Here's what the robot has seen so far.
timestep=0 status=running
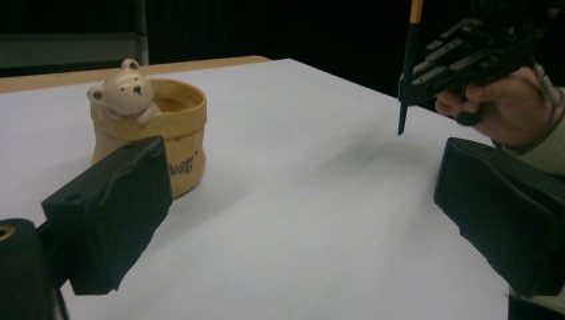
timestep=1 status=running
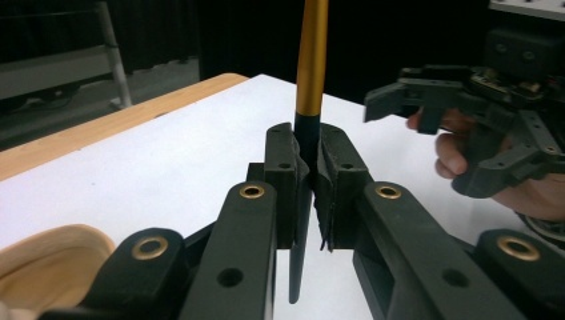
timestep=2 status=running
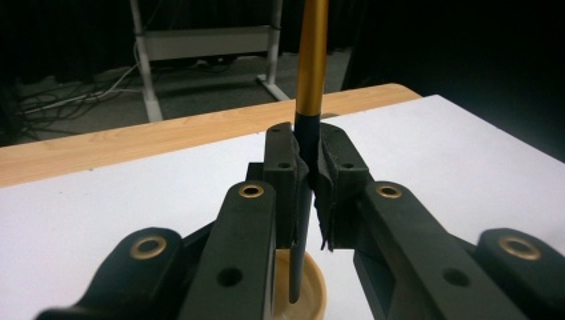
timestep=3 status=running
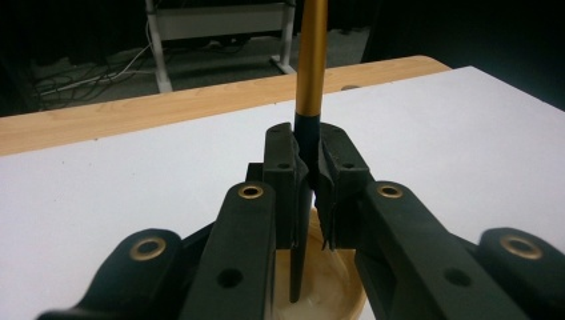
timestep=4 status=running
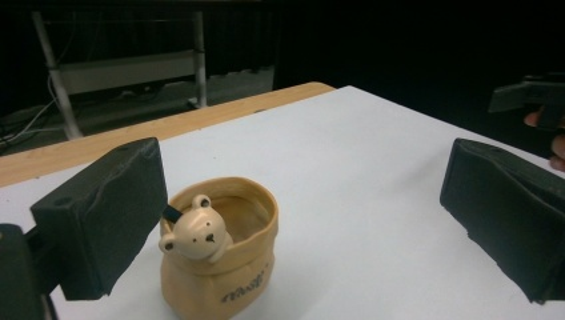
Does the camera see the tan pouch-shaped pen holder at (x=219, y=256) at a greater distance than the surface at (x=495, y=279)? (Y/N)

N.

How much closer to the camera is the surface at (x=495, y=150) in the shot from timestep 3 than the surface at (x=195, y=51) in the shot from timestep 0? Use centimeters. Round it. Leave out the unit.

210

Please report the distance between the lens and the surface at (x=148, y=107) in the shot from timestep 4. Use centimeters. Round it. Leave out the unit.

187

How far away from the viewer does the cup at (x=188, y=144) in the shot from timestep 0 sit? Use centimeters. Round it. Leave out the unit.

21

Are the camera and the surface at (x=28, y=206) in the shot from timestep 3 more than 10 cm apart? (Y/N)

Y.

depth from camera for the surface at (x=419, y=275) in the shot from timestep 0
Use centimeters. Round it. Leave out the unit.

22

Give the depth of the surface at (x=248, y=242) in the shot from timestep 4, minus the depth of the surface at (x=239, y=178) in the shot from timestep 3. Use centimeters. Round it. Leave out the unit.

-9

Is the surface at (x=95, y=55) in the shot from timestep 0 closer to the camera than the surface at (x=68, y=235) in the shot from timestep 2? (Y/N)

N.

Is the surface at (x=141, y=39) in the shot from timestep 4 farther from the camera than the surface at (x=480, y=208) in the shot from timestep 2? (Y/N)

Y.

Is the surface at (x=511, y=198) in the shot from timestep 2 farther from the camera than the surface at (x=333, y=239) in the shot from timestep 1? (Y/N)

Y.

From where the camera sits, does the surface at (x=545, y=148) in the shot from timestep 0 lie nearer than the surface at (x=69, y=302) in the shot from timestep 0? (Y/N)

N.

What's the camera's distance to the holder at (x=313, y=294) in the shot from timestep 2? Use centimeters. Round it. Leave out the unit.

16

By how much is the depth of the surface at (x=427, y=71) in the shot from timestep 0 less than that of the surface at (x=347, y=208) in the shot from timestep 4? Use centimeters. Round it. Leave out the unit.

5

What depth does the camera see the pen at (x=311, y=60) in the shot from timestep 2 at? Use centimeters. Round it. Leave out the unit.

9

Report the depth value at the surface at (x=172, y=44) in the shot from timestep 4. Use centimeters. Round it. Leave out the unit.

190

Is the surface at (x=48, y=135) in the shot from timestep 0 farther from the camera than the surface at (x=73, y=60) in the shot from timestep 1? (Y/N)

N.

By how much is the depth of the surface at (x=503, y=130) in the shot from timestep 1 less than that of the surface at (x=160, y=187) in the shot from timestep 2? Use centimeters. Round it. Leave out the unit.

10

